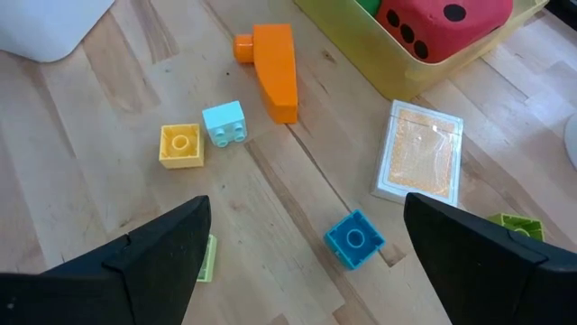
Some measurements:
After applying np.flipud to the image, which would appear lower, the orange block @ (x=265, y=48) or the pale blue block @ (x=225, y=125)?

The orange block

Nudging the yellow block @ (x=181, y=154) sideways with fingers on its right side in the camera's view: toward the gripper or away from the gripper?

Away from the gripper

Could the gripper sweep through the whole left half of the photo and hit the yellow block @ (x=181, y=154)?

Yes

